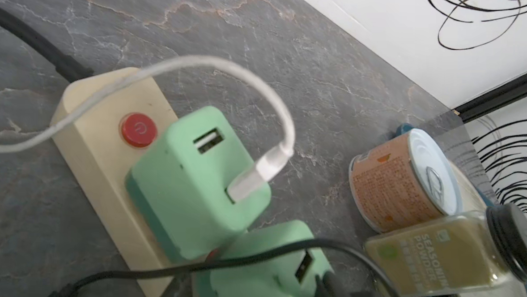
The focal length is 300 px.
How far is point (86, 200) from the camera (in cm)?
14.0
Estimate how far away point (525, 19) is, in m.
0.491
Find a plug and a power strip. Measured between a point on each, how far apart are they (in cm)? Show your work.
Plug: pixel (181, 177), depth ≈ 9.7 cm
Power strip: pixel (100, 157), depth ≈ 12.6 cm
Offset across the image ≈ 4.1 cm
Depth offset = 12.6 - 9.7 = 2.9 cm
Total distance = √(offset across the image² + depth offset²) = √(4.1² + 2.9²) = 5.0 cm
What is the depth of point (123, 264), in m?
0.138
